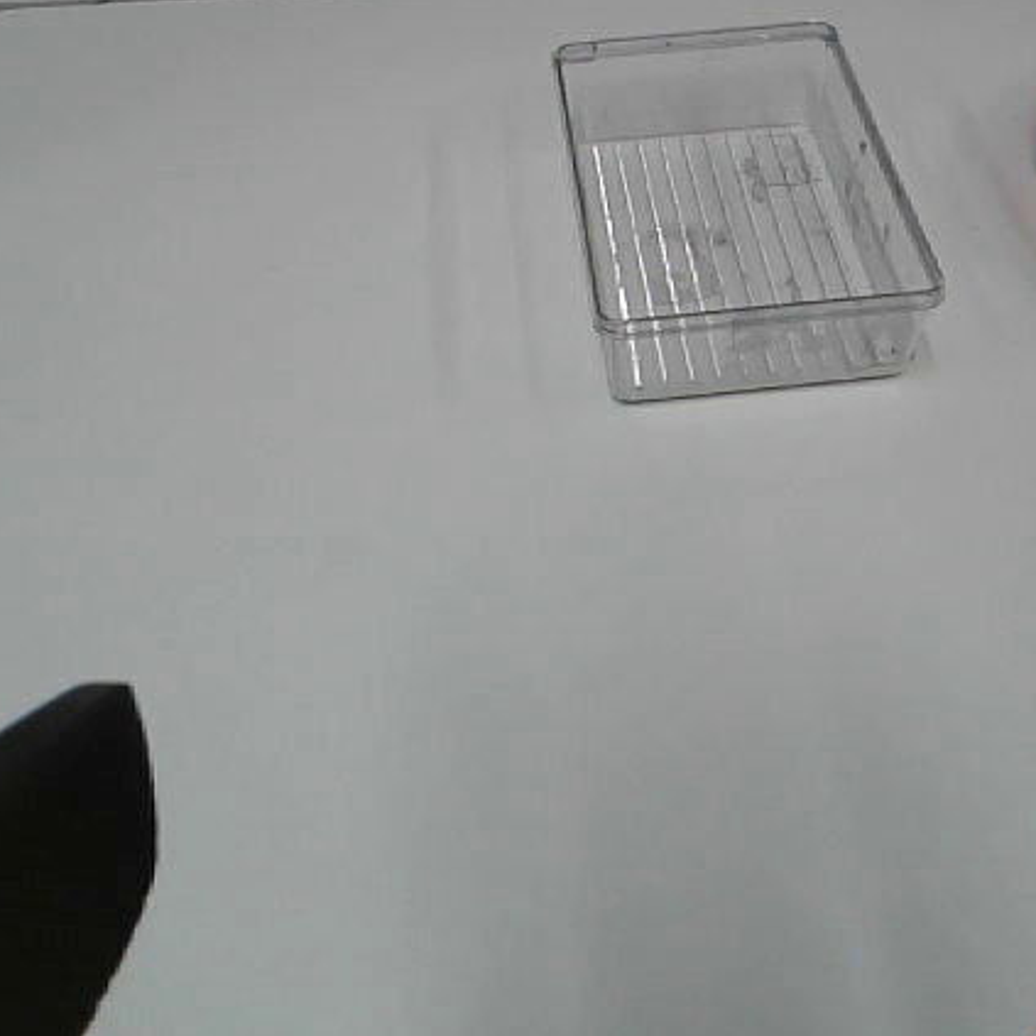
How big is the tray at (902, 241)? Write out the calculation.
True size ≈ 14.5 cm
Edges: (582, 230), (902, 188)
Apparent size = sqrt((902 - 582)^2 + (230 - 188)^2) = 323 px
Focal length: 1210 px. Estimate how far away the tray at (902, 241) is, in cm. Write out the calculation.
Depth = focal length * true size / apparent size = 1210 * 14.5 / 323 = 54.3 cm
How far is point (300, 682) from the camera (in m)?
0.401
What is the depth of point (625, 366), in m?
0.475
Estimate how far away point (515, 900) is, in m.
0.352
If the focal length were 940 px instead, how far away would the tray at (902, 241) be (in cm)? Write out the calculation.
Depth = focal length * true size / apparent size = 940 * 14.5 / 323 = 42.2 cm
